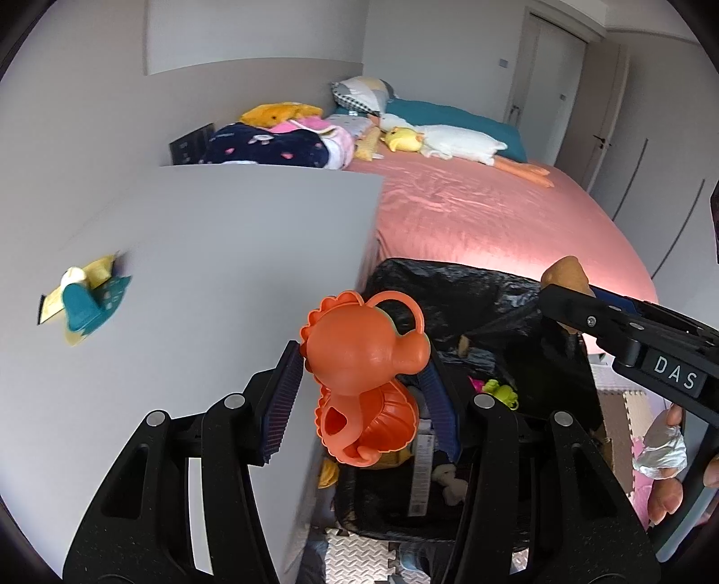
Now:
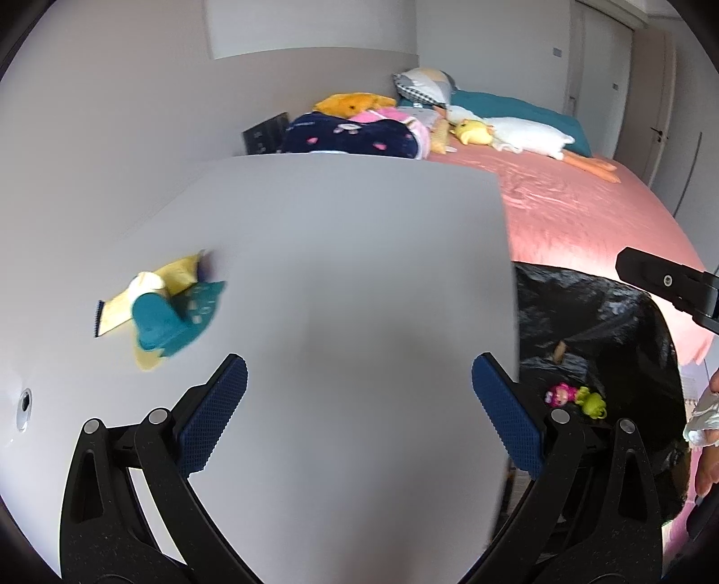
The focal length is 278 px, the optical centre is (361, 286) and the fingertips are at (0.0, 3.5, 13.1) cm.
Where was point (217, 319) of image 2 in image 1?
[122, 305]
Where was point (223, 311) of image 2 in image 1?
[127, 299]
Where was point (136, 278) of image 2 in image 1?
[66, 273]
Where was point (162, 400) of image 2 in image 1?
[81, 370]
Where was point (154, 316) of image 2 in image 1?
[79, 304]
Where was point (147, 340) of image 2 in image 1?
[74, 323]
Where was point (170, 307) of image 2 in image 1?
[90, 296]
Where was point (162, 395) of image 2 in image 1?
[81, 365]
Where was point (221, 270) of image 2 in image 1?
[130, 267]
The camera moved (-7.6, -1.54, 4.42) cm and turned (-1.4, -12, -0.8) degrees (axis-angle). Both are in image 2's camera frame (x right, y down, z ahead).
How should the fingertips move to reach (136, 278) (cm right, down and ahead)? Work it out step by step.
Same point in image 1: (66, 273)
Lens distortion: too large to triangulate
Depth by eye ≈ 16.9 cm
Right of the camera ≈ -18.1 cm
Down from the camera ≈ -0.6 cm
From the fingertips = (right, down, depth) - fingertips = (-18.1, -0.6, 16.9) - (0.0, 3.5, 13.1) = (-18.1, -4.1, 3.8) cm
Would the fingertips close on that exact spot? no
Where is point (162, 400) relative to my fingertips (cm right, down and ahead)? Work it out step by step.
Same point in image 1: (81, 370)
Lens distortion: too large to triangulate
Depth by eye ≈ 14.9 cm
Right of the camera ≈ -14.4 cm
Down from the camera ≈ 8.3 cm
From the fingertips = (right, down, depth) - fingertips = (-14.4, 8.3, 14.9) - (0.0, 3.5, 13.1) = (-14.4, 4.8, 1.8) cm
Would the fingertips close on that exact spot? no
